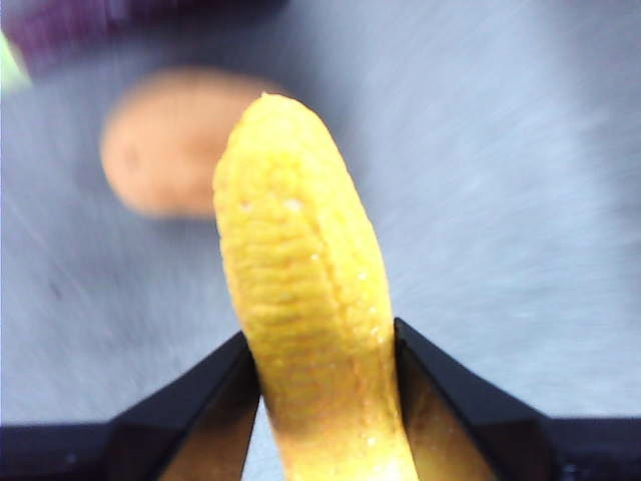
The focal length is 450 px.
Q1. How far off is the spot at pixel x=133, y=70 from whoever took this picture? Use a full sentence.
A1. Seen from the camera, the spot at pixel x=133, y=70 lies at a depth of 24.5cm.

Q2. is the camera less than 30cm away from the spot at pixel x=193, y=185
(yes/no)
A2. yes

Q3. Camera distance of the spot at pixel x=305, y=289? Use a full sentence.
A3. The depth of the spot at pixel x=305, y=289 is 10.4cm.

